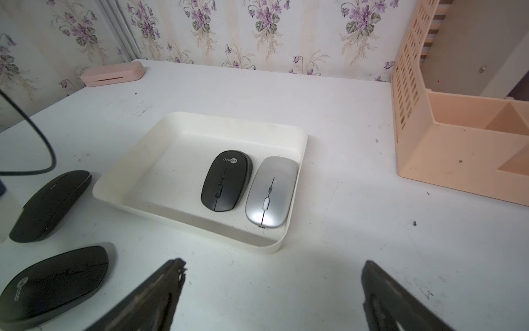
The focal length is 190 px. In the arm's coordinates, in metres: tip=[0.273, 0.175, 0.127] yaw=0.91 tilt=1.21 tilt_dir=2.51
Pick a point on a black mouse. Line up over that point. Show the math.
Black mouse: pixel (226, 181)
Spot straight below the gripper: (276, 308)
Error right in the picture: about -0.065 m
Error up in the picture: about 0.132 m
Picture right, in the arm's axes = (cos(yaw), sin(yaw)) = (cos(0.91), sin(0.91)) = (0.614, 0.790)
Picture up, in the arm's axes = (-sin(yaw), cos(yaw)) = (-0.790, 0.614)
Move = error right * picture right + error up * picture up = -0.065 * (0.614, 0.790) + 0.132 * (-0.790, 0.614) = (-0.144, 0.030) m
Target = tip + move = (0.273, 0.175) + (-0.144, 0.030) = (0.129, 0.205) m
Length of the move = sqrt((-0.144)^2 + 0.030^2) = 0.147 m
Lined up before moving (within 0.02 m)? 0.147 >= 0.02, so no
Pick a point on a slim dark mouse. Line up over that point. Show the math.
Slim dark mouse: pixel (51, 203)
Spot straight below the gripper: (276, 308)
Error right in the picture: about -0.320 m
Error up in the picture: about 0.111 m
Picture right, in the arm's axes = (cos(yaw), sin(yaw)) = (cos(0.91), sin(0.91)) = (0.614, 0.790)
Picture up, in the arm's axes = (-sin(yaw), cos(yaw)) = (-0.790, 0.614)
Move = error right * picture right + error up * picture up = -0.320 * (0.614, 0.790) + 0.111 * (-0.790, 0.614) = (-0.284, -0.185) m
Target = tip + move = (0.273, 0.175) + (-0.284, -0.185) = (-0.011, -0.010) m
Length of the move = sqrt((-0.284)^2 + (-0.185)^2) = 0.339 m
Lined up before moving (within 0.02 m)? 0.339 >= 0.02, so no
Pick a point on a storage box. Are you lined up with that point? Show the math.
Storage box: pixel (304, 143)
Spot straight below the gripper: (276, 308)
Error right in the picture: about 0.051 m
Error up in the picture: about 0.194 m
Picture right, in the arm's axes = (cos(yaw), sin(yaw)) = (cos(0.91), sin(0.91)) = (0.614, 0.790)
Picture up, in the arm's axes = (-sin(yaw), cos(yaw)) = (-0.790, 0.614)
Move = error right * picture right + error up * picture up = 0.051 * (0.614, 0.790) + 0.194 * (-0.790, 0.614) = (-0.122, 0.159) m
Target = tip + move = (0.273, 0.175) + (-0.122, 0.159) = (0.151, 0.334) m
Length of the move = sqrt((-0.122)^2 + 0.159^2) = 0.200 m
Lined up (within 0.02 m)? 0.200 >= 0.02, so no
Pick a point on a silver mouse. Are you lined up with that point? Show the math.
Silver mouse: pixel (271, 192)
Spot straight below the gripper: (276, 308)
Error right in the picture: about -0.003 m
Error up in the picture: about 0.116 m
Picture right, in the arm's axes = (cos(yaw), sin(yaw)) = (cos(0.91), sin(0.91)) = (0.614, 0.790)
Picture up, in the arm's axes = (-sin(yaw), cos(yaw)) = (-0.790, 0.614)
Move = error right * picture right + error up * picture up = -0.003 * (0.614, 0.790) + 0.116 * (-0.790, 0.614) = (-0.093, 0.069) m
Target = tip + move = (0.273, 0.175) + (-0.093, 0.069) = (0.180, 0.244) m
Length of the move = sqrt((-0.093)^2 + 0.069^2) = 0.116 m
Lined up (within 0.02 m)? 0.116 >= 0.02, so no
